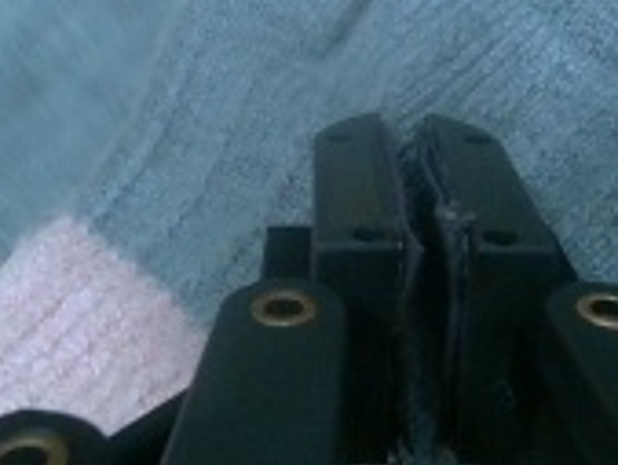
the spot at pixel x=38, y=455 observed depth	6 cm
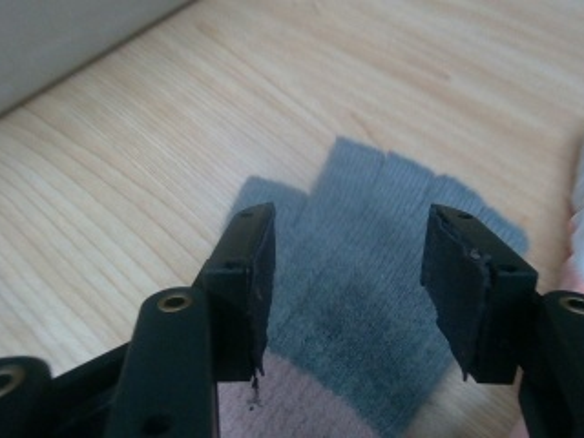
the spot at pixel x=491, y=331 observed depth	7 cm
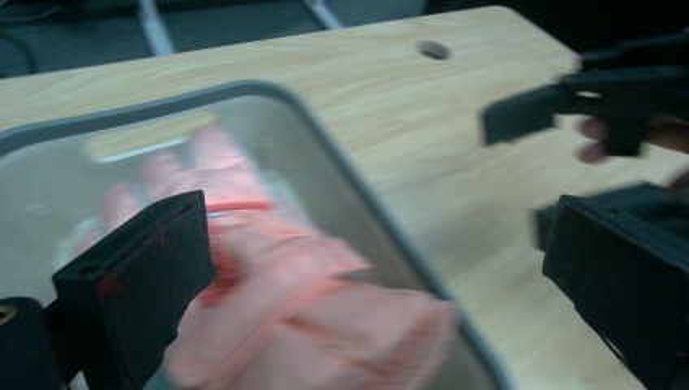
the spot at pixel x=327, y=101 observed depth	40 cm
